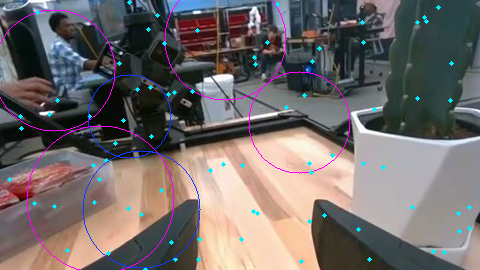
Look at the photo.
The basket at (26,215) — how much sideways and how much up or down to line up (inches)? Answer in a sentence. To center the basket at (26,215) on the tool axis, the gripper moves 11.2 inches left and 6.7 inches down.
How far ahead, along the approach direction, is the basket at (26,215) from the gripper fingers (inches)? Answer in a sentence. Moving straight along its axis, the tool tip reaches the level of the basket at (26,215) after 11.2 inches.
